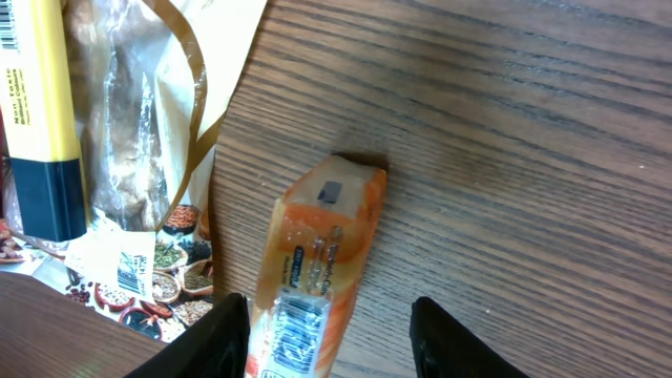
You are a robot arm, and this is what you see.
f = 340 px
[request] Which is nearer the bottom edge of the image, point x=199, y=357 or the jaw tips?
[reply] Point x=199, y=357.
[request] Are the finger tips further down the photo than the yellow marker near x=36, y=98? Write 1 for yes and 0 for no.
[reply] 1.
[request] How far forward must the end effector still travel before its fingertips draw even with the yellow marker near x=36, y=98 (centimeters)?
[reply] 5.5cm.
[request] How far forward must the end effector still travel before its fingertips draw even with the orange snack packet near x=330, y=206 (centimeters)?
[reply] 0.8cm.
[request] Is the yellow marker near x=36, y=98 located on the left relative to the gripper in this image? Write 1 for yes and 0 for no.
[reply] 1
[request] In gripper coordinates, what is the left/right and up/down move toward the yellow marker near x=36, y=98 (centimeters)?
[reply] Left by 11.0cm / up by 4.9cm.
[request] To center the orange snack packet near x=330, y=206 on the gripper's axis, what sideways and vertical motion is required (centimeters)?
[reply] Left by 0.1cm / up by 2.9cm.
